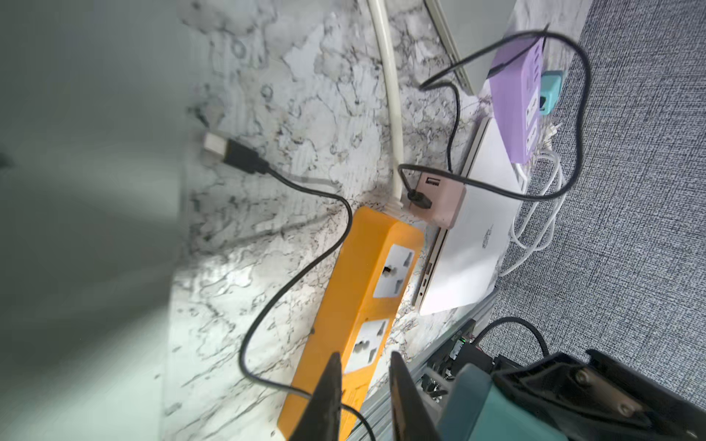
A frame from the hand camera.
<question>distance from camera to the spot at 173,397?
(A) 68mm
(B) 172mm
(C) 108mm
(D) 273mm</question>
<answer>C</answer>
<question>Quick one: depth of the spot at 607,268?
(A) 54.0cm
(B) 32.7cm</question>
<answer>A</answer>
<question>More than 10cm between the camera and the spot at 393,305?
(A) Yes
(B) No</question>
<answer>A</answer>
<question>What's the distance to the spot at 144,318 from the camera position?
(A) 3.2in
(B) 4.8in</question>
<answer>A</answer>
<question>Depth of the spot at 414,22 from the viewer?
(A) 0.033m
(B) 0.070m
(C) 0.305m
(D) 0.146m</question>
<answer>D</answer>
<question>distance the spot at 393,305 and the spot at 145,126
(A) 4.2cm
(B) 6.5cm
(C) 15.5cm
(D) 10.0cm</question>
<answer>C</answer>
